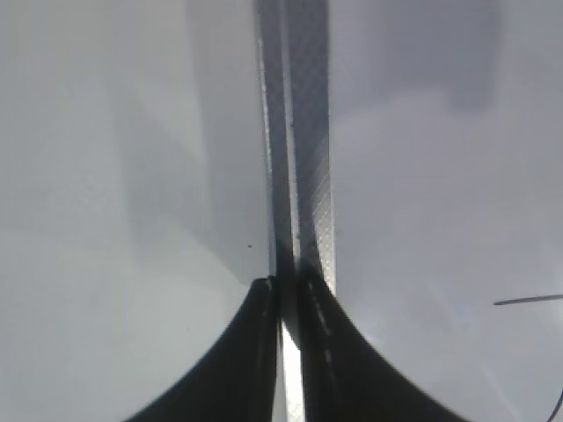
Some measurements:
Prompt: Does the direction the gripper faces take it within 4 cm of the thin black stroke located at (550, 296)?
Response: no

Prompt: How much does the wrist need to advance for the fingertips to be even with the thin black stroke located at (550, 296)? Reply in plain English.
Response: The fingertips would draw even with the thin black stroke located at (550, 296) after a forward move of 3.1 cm.

